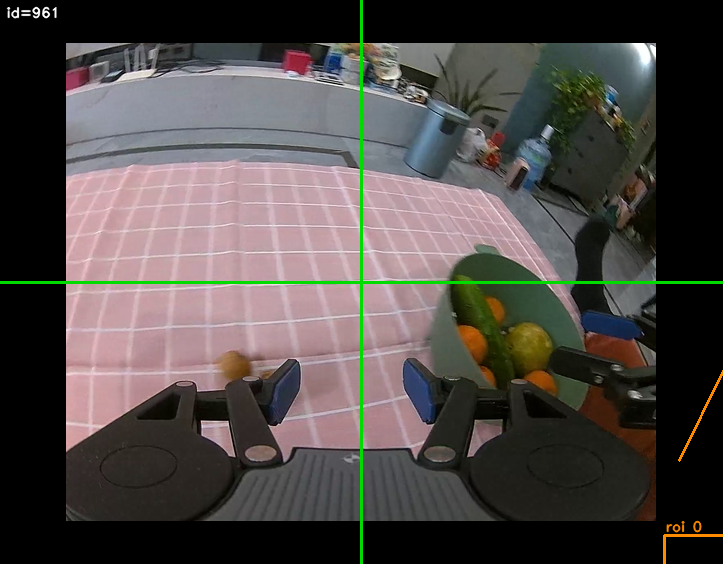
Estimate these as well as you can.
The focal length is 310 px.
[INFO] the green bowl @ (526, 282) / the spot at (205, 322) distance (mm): 358
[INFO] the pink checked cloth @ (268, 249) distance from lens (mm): 339
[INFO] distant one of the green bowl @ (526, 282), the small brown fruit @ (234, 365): green bowl
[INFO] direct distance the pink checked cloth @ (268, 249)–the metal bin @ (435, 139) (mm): 1376
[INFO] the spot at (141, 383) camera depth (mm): 196
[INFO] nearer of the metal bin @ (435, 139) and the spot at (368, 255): spot at (368, 255)
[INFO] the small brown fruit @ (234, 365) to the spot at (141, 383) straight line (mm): 87
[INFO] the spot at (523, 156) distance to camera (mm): 1982
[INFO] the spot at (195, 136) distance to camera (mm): 1216
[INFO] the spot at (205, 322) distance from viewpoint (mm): 256
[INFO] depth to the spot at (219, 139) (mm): 1250
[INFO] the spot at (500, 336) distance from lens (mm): 284
